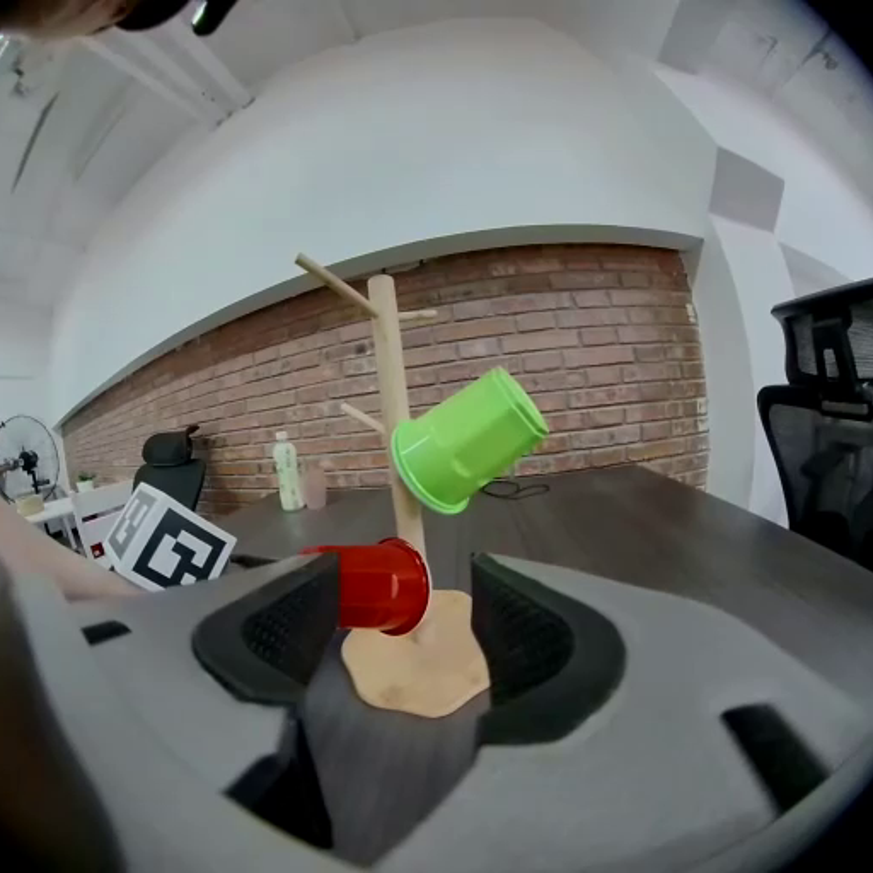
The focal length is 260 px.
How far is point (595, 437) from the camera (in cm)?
64.1
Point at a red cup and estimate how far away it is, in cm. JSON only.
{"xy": [382, 580], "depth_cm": 14.5}
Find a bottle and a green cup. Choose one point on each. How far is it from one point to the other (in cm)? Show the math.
Bottle: at (283, 450), depth ≈ 66.1 cm
Green cup: at (445, 452), depth ≈ 14.0 cm
Difference in the image plane ≈ 34.4 cm
Depth difference = 66.1 - 14.0 = 52.1 cm
Total distance = √(difference in the image plane² + depth difference²) = √(34.4² + 52.1²) = 62.4 cm
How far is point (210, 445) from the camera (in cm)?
98.6
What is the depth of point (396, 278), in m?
0.74
